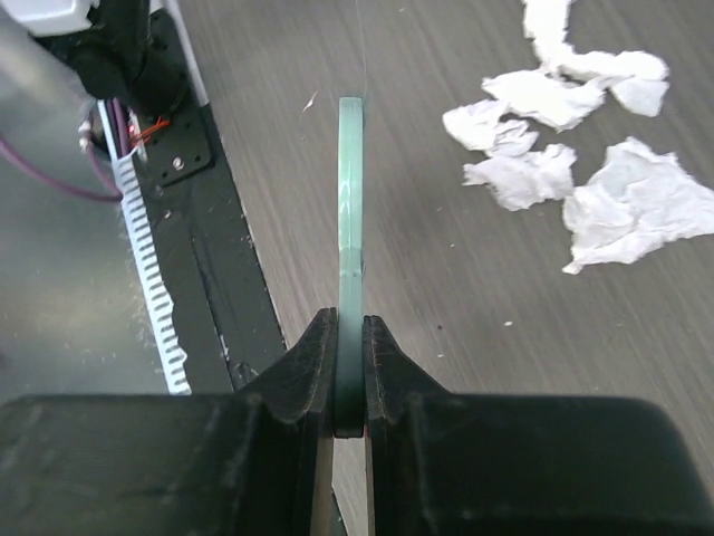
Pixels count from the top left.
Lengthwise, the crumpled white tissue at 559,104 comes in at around 93 mm.
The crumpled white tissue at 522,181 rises 19 mm from the work surface.
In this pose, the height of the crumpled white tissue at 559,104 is 19 mm.
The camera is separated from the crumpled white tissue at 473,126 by 377 mm.
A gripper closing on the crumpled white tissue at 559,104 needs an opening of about 38 mm.
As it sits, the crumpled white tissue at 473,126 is 15 mm tall.
